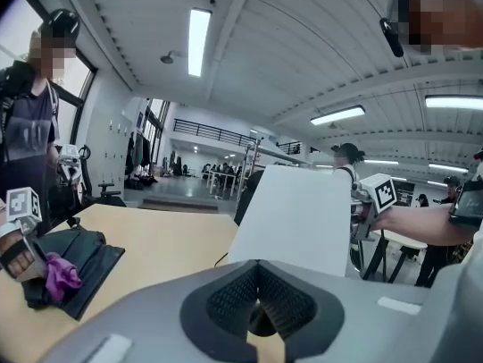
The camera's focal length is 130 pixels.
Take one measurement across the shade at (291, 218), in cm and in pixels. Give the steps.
Physical span ≈ 16.1 cm
Edges: (246, 212), (349, 226)
Span in the image = sqrt((349 - 246)^2 + (226 - 212)^2) = 104 px
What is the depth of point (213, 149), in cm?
460.1
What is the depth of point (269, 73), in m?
1.865
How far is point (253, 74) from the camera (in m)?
1.949
